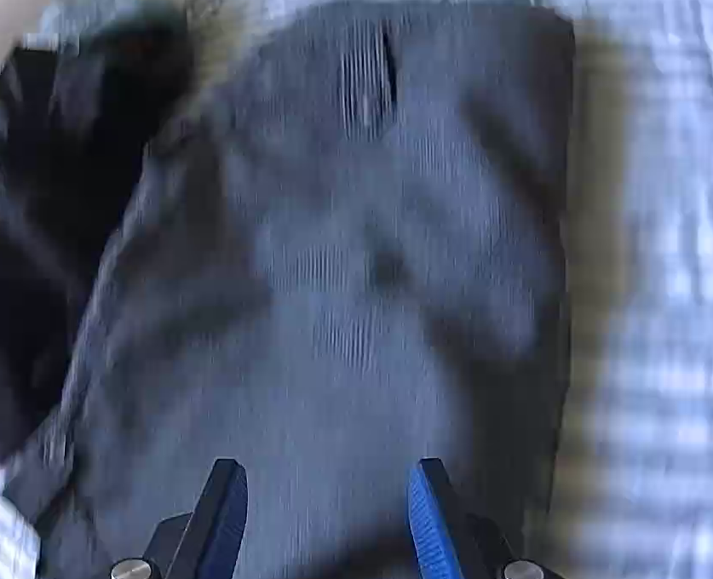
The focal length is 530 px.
- Depth to the spot at (580, 545), please. Use cm.
- Around 15.7 centimeters.
- Any idea how far the spot at (580, 545) is from the spot at (279, 243) (cm)?
- Around 17.4 centimeters.
- How far is the spot at (101, 41) from me, looking through this camera (cm)?
- Around 35.0 centimeters.
- What's the depth of the spot at (456, 286) in this frame (cm)?
- Around 18.3 centimeters.
- Find the distance between the spot at (357, 421) and the camera. Use cm.
- Around 18.0 centimeters.
- Okay, how far behind the spot at (629, 335) does the spot at (279, 243) sit (cm)?
- Around 4.9 centimeters.
- Looking at this photo, what's the depth of the spot at (328, 79) (cm)?
- Around 25.0 centimeters.
- Roughly how far is the spot at (456, 286) from the spot at (101, 41) in the actual scene (cm)?
- Around 34.9 centimeters.
